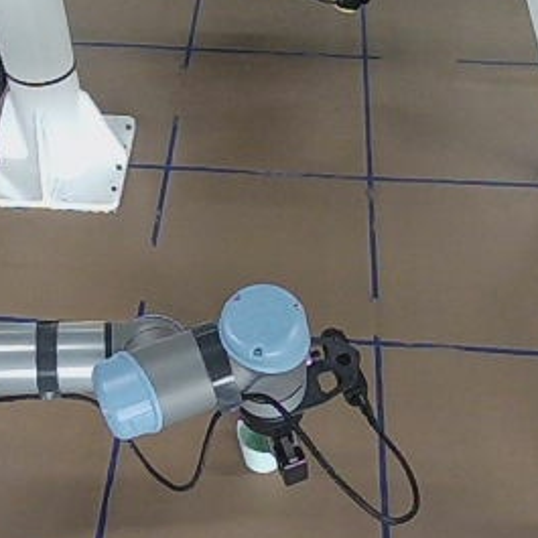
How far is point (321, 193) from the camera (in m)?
1.44
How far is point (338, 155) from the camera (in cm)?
150.8
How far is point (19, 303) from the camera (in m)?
1.28
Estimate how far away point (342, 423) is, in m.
1.15
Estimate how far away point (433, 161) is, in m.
1.50
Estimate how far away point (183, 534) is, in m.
1.05
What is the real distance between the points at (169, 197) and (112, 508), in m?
0.63
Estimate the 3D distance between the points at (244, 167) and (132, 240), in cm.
28.4
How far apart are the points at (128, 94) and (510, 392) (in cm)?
100.9
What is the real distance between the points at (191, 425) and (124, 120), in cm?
73.4
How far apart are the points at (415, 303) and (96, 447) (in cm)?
58.9
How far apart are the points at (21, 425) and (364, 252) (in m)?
0.66
